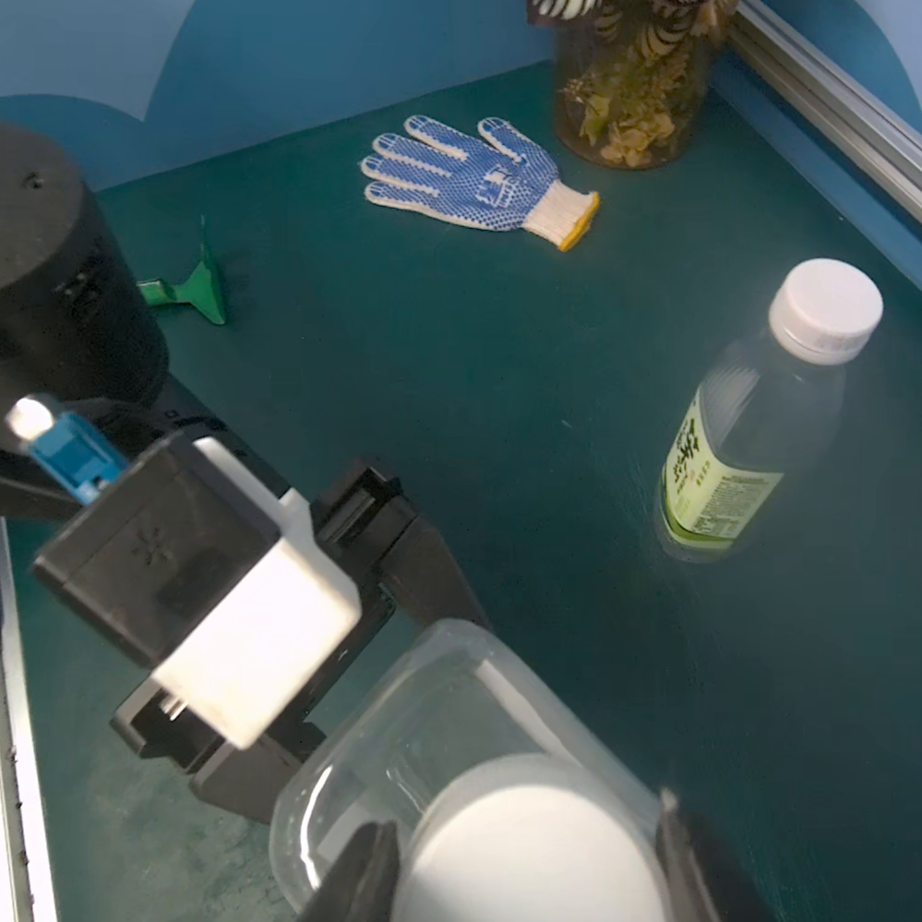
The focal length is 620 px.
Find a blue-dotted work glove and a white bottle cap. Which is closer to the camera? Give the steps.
Blue-dotted work glove: at (480, 185), depth ≈ 57.8 cm
White bottle cap: at (824, 313), depth ≈ 25.4 cm
Compare the depths: 25.4 < 57.8
Closer: white bottle cap
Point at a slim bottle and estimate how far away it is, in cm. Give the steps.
Position in the image: (762, 416)
Endpoints: (709, 371), (821, 453)
Size in the image = √((821 − 709)² + (453 − 371)²) = 139 px
True size ≈ 6.8 cm
Distance = focal length × true size ÷ size in the image = 620 × 6.8 ÷ 139 = 30.3 cm
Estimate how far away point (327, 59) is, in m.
0.601
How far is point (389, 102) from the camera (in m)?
0.657
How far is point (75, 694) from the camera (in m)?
0.370
